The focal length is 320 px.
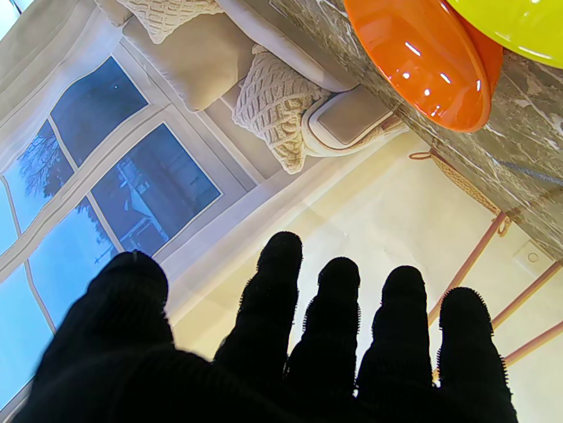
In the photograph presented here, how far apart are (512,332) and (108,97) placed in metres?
0.850

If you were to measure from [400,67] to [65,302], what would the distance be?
0.679 m

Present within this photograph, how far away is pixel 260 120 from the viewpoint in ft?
1.948

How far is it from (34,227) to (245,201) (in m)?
0.486

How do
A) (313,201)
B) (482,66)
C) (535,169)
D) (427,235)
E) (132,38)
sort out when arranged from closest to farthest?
(482,66) < (535,169) < (427,235) < (313,201) < (132,38)

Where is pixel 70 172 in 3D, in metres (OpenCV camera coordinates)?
(-0.444, -0.082, 0.695)

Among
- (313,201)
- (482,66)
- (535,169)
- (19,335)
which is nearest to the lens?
(482,66)

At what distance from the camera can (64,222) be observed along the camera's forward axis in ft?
2.187

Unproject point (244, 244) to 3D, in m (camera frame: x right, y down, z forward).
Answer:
(-0.059, 0.054, 0.531)

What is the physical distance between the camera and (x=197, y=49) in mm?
706

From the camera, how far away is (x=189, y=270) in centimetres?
54.0

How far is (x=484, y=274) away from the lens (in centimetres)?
43.3

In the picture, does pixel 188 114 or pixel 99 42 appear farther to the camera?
pixel 99 42

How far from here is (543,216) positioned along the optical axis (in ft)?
1.160

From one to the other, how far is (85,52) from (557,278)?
1.016m

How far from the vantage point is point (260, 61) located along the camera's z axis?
665mm

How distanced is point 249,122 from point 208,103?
105mm

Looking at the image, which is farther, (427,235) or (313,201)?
(313,201)

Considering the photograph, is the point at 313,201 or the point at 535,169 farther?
the point at 313,201

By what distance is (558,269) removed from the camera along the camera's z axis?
1.355 feet

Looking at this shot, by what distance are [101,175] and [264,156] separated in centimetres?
34.5

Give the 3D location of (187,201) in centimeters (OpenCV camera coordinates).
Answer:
(-16.9, -1.7, 58.9)

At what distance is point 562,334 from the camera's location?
1.278ft
